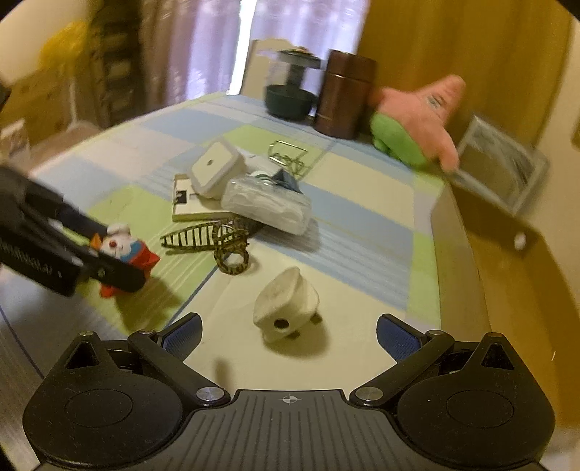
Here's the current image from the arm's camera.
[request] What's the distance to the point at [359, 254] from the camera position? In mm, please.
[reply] approx. 273 mm
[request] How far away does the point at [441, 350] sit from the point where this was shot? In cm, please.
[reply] approx. 7.3 cm
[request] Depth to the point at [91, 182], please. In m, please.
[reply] approx. 0.282 m
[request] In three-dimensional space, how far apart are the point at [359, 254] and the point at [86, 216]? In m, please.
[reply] approx. 0.260 m
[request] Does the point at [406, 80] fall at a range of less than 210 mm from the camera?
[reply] no
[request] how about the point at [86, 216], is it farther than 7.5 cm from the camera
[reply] yes
